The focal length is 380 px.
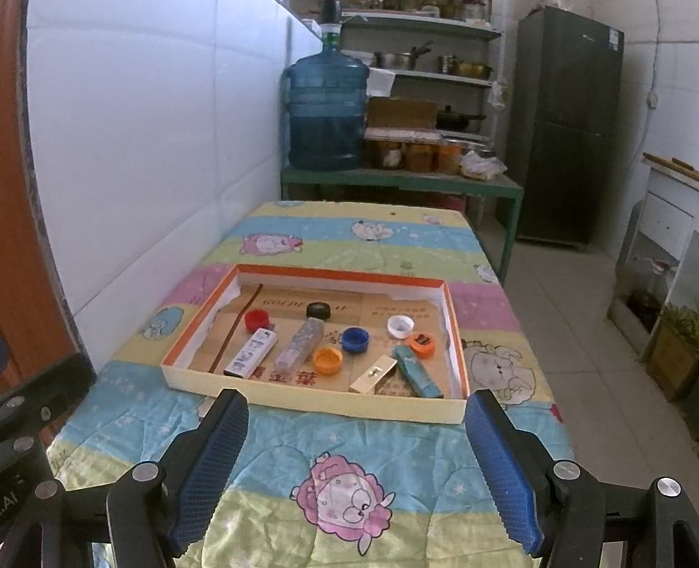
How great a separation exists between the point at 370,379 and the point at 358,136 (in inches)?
40.35

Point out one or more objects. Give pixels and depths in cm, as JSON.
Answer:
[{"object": "shallow cardboard tray", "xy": [318, 400], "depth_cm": 32.4}]

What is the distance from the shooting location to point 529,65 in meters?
1.72

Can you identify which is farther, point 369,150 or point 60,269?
point 369,150

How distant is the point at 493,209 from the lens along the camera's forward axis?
2.43 meters

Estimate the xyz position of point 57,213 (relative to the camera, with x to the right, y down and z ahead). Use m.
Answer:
(-0.289, -0.072, 0.284)

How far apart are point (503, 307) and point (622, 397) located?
0.91m

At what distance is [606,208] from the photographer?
6.589 ft

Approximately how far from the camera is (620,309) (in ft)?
4.33

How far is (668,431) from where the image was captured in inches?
32.16

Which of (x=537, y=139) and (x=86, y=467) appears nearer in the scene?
(x=86, y=467)

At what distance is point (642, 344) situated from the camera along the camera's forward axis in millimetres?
1143

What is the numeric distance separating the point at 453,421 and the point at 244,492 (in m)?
0.20

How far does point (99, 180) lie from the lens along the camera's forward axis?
1.128 feet

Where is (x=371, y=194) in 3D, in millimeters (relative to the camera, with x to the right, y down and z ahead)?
(108, -447, 1833)

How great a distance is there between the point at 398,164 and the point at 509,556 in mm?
1190

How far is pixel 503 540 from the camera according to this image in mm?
217

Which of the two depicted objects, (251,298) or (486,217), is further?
(486,217)
